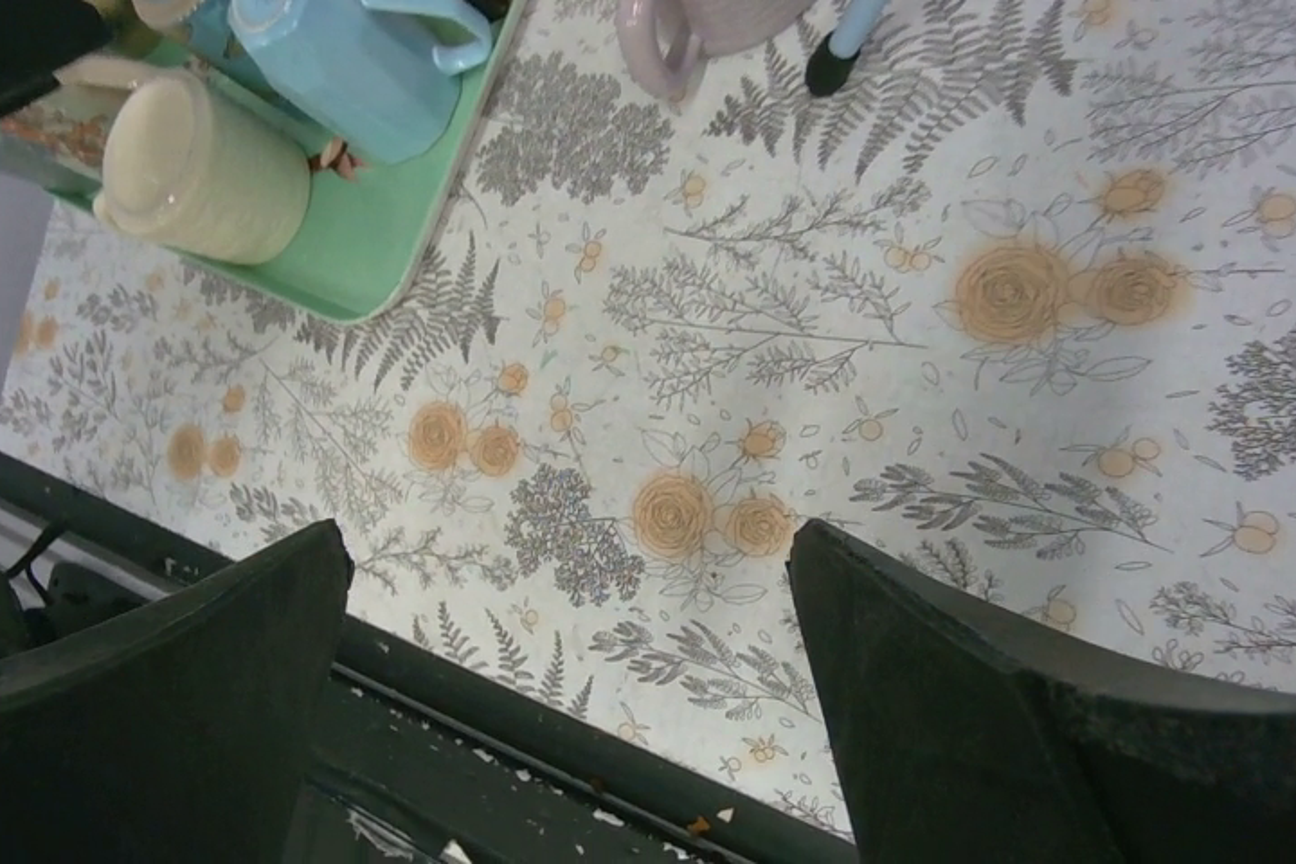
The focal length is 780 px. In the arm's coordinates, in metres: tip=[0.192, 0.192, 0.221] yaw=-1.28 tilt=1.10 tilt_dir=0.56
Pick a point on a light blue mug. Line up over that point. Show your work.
Light blue mug: at (353, 62)
Where the gripper would land: (806, 551)
Error right in the image: about -0.198 m
Error up in the image: about 0.252 m
Image right, in the arm's axes = (cos(yaw), sin(yaw)) = (cos(-1.28), sin(-1.28)) = (0.287, -0.958)
Image up, in the arm's axes = (-sin(yaw), cos(yaw)) = (0.958, 0.287)
Move = error right * image right + error up * image up = -0.198 * (0.287, -0.958) + 0.252 * (0.958, 0.287) = (0.185, 0.262) m
Goal = tip + move = (0.192, 0.192) + (0.185, 0.262) = (0.377, 0.454) m
Length of the move = sqrt(0.185^2 + 0.262^2) = 0.321 m
Lined up to begin with (within 0.02 m)? 0.321 >= 0.02, so no
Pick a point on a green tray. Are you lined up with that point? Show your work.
Green tray: at (342, 270)
Where the gripper would land: (806, 551)
Error right in the image: about -0.273 m
Error up in the image: about 0.178 m
Image right, in the arm's axes = (cos(yaw), sin(yaw)) = (cos(-1.28), sin(-1.28)) = (0.287, -0.958)
Image up, in the arm's axes = (-sin(yaw), cos(yaw)) = (0.958, 0.287)
Move = error right * image right + error up * image up = -0.273 * (0.287, -0.958) + 0.178 * (0.958, 0.287) = (0.092, 0.313) m
Goal = tip + move = (0.192, 0.192) + (0.092, 0.313) = (0.284, 0.505) m
Length of the move = sqrt(0.092^2 + 0.313^2) = 0.326 m
Lined up (within 0.02 m)? 0.326 >= 0.02, so no
